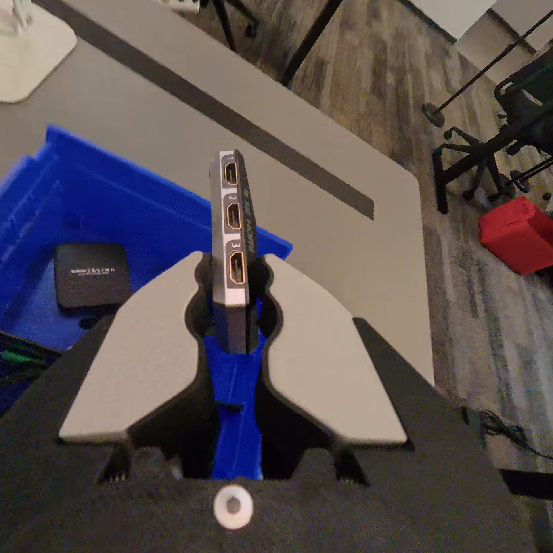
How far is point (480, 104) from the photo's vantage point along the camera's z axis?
3.79 meters

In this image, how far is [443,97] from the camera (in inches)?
128.71

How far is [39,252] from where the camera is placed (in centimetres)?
25.9

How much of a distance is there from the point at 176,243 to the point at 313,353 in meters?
0.25

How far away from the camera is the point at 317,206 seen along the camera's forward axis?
1.665 ft

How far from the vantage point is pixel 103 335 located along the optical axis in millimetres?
79

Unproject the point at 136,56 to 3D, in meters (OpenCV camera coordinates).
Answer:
(-0.198, -0.303, 0.432)

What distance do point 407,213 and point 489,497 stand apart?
632 mm

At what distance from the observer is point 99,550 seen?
4.0 centimetres

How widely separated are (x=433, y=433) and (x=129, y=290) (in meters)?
0.28

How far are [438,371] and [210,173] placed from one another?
5.716ft

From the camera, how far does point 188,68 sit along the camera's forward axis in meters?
0.48

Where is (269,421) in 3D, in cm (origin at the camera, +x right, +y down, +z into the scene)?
(-0.2, 3.2, 7.2)

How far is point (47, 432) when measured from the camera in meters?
0.06

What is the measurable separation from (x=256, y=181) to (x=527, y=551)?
1.471 feet

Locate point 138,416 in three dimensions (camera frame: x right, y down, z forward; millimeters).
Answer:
(-28, 28, 62)

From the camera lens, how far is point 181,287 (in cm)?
10.0
